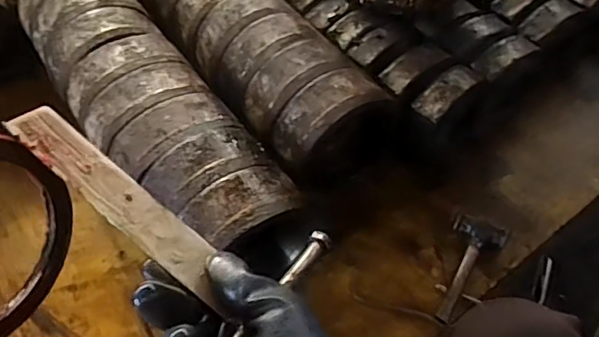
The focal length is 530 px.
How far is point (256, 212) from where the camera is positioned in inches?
28.59

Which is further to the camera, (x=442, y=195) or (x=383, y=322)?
(x=442, y=195)

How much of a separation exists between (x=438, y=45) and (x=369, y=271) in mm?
462

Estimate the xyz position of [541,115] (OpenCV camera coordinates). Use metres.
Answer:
(0.509, -0.112, 1.094)

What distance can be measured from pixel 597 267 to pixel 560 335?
0.648m

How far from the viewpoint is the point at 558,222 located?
97.9 cm

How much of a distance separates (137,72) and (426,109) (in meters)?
0.494

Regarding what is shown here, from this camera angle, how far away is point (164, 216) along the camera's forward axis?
0.382m

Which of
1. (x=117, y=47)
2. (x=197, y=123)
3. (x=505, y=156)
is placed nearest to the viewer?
(x=197, y=123)

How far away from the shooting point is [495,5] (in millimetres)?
1068

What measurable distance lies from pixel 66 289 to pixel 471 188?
2.424 ft

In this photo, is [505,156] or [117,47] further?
[505,156]

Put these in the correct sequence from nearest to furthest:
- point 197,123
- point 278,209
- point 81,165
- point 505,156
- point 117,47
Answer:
point 81,165
point 278,209
point 197,123
point 117,47
point 505,156

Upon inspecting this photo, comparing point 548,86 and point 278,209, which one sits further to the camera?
point 548,86

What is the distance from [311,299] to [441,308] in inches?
8.48

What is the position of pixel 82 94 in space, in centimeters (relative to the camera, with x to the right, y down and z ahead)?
(-36.5, -12.5, 89.9)

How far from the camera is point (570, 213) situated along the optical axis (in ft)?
3.260

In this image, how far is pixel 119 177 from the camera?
15.28 inches

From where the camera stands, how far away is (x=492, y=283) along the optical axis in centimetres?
91.4

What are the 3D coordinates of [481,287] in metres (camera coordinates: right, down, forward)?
(0.314, 0.205, 0.913)

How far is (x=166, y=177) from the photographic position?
77.5cm

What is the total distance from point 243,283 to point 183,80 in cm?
61.9

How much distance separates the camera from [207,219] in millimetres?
728
